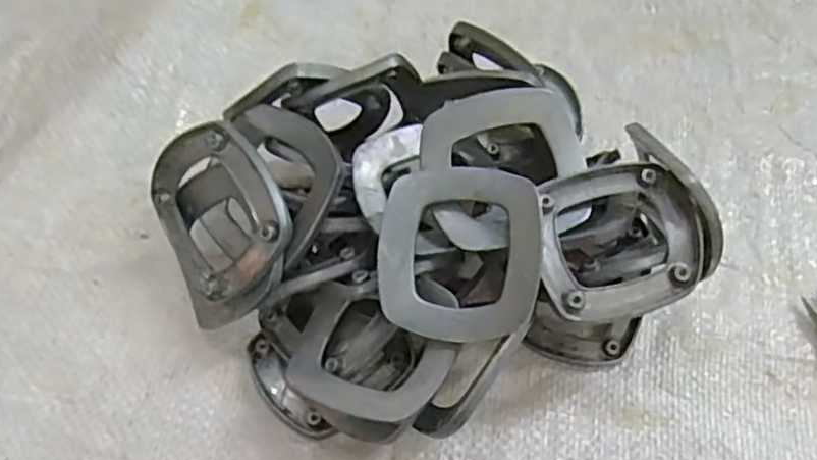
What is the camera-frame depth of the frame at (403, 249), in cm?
24.8
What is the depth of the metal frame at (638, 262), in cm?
25.5
